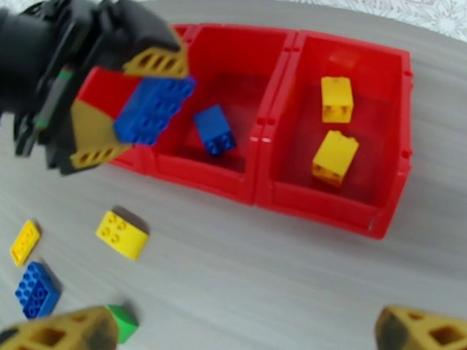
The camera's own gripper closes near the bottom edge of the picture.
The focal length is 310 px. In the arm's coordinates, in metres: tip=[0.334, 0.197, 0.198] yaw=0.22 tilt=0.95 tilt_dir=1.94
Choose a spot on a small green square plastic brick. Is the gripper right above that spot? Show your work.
Small green square plastic brick: at (127, 322)
Going straight down, the gripper lands at: (294, 319)
Gap right in the picture ≈ -0.163 m
Gap up in the picture ≈ -0.011 m
Picture right, in the arm's axes = (cos(yaw), sin(yaw)) = (cos(0.22), sin(0.22)) = (0.976, 0.218)
Picture up, in the arm's axes = (-sin(yaw), cos(yaw)) = (-0.218, 0.976)
Move = gap right * picture right + gap up * picture up = -0.163 * (0.976, 0.218) + (-0.011) * (-0.218, 0.976) = (-0.157, -0.046) m
Goal = tip + move = (0.334, 0.197) + (-0.157, -0.046) = (0.177, 0.151) m
Distance to move = sqrt((-0.157)^2 + (-0.046)^2) = 0.164 m
Lined up (within 0.02 m)? 0.164 >= 0.02, so no
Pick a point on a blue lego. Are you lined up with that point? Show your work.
Blue lego: at (214, 130)
Going straight down, the gripper lands at: (294, 319)
Gap right in the picture ≈ -0.069 m
Gap up in the picture ≈ 0.183 m
Picture right, in the arm's axes = (cos(yaw), sin(yaw)) = (cos(0.22), sin(0.22)) = (0.976, 0.218)
Picture up, in the arm's axes = (-sin(yaw), cos(yaw)) = (-0.218, 0.976)
Move = gap right * picture right + gap up * picture up = -0.069 * (0.976, 0.218) + 0.183 * (-0.218, 0.976) = (-0.107, 0.164) m
Goal = tip + move = (0.334, 0.197) + (-0.107, 0.164) = (0.227, 0.361) m
Distance to move = sqrt((-0.107)^2 + 0.164^2) = 0.196 m
Lined up (within 0.02 m)? 0.196 >= 0.02, so no
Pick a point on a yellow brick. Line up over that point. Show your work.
Yellow brick: at (332, 159)
Going straight down, the gripper lands at: (294, 319)
Gap right in the picture ≈ 0.043 m
Gap up in the picture ≈ 0.139 m
Picture right, in the arm's axes = (cos(yaw), sin(yaw)) = (cos(0.22), sin(0.22)) = (0.976, 0.218)
Picture up, in the arm's axes = (-sin(yaw), cos(yaw)) = (-0.218, 0.976)
Move = gap right * picture right + gap up * picture up = 0.043 * (0.976, 0.218) + 0.139 * (-0.218, 0.976) = (0.012, 0.145) m
Goal = tip + move = (0.334, 0.197) + (0.012, 0.145) = (0.346, 0.342) m
Distance to move = sqrt(0.012^2 + 0.145^2) = 0.145 m
Already lined up (within 0.02 m)? 0.145 >= 0.02, so no
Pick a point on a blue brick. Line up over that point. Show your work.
Blue brick: at (37, 294)
Going straight down, the gripper lands at: (294, 319)
Gap right in the picture ≈ -0.311 m
Gap up in the picture ≈ -0.001 m
Picture right, in the arm's axes = (cos(yaw), sin(yaw)) = (cos(0.22), sin(0.22)) = (0.976, 0.218)
Picture up, in the arm's axes = (-sin(yaw), cos(yaw)) = (-0.218, 0.976)
Move = gap right * picture right + gap up * picture up = -0.311 * (0.976, 0.218) + (-0.001) * (-0.218, 0.976) = (-0.303, -0.069) m
Goal = tip + move = (0.334, 0.197) + (-0.303, -0.069) = (0.031, 0.128) m
Distance to move = sqrt((-0.303)^2 + (-0.069)^2) = 0.311 m
Already lined up (within 0.02 m)? 0.311 >= 0.02, so no
